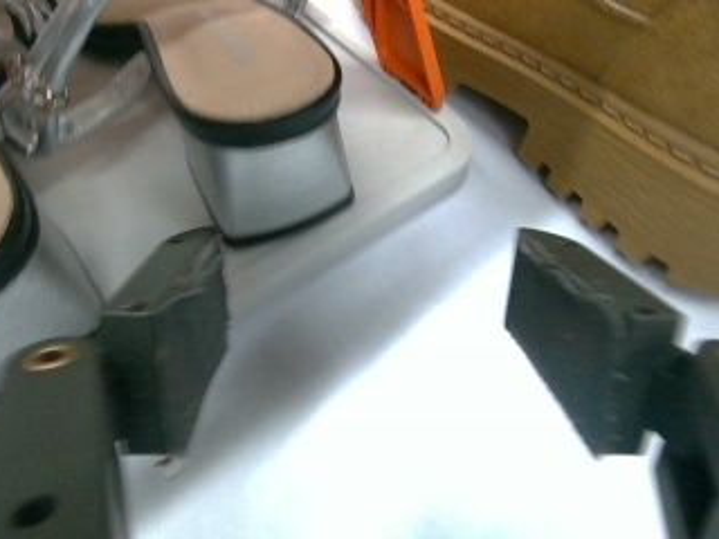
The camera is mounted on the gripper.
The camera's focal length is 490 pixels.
(1) Give me the range from the camera to the spot at pixel (37, 311).
Solution: Approximately 12.7 cm.
(2) How far into the scene is the sandals at (232, 102), counting from the camera?
Solution: 13.2 cm.
(3) Depth-wise, the spot at pixel (520, 142) or the spot at pixel (688, 131): which comes first?
Solution: The spot at pixel (688, 131).
(4) From where the camera stands, is the spot at pixel (641, 313) or the spot at pixel (111, 102) closer?
Solution: The spot at pixel (641, 313), I think.
(5) From this vantage point, how far off is the spot at pixel (257, 333)?
Solution: 16.3 cm from the camera.
(6) what depth is the spot at pixel (46, 351) at
Solution: Its depth is about 6.9 cm.
(7) Measure how far the sandals at (232, 102) and the spot at pixel (688, 131) are from each other.
Solution: roughly 13.5 cm
